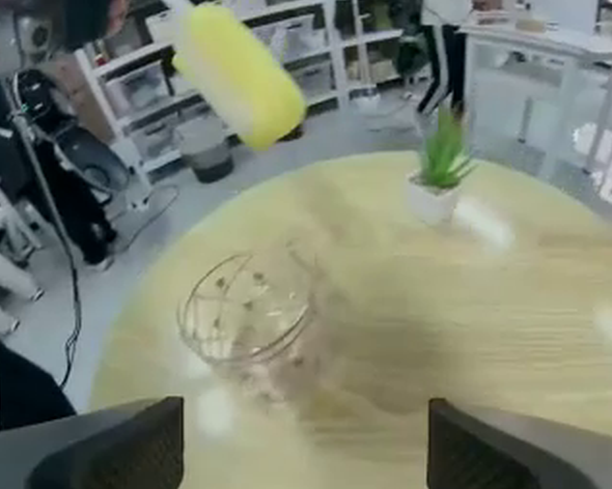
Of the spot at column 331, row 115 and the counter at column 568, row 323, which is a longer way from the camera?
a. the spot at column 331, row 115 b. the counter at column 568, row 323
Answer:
a
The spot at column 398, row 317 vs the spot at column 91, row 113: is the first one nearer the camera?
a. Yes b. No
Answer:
a
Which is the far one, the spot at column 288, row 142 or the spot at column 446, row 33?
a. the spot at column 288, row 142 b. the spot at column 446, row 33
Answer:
a
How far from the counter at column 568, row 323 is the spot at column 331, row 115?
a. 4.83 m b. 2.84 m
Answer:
b
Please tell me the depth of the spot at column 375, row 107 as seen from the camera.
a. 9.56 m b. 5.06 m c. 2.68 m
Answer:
c
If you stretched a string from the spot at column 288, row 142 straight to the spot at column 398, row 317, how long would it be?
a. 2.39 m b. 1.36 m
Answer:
a
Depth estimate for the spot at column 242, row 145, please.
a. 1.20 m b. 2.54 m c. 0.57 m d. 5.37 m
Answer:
b
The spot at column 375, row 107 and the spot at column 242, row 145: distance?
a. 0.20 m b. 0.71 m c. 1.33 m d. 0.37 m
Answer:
c
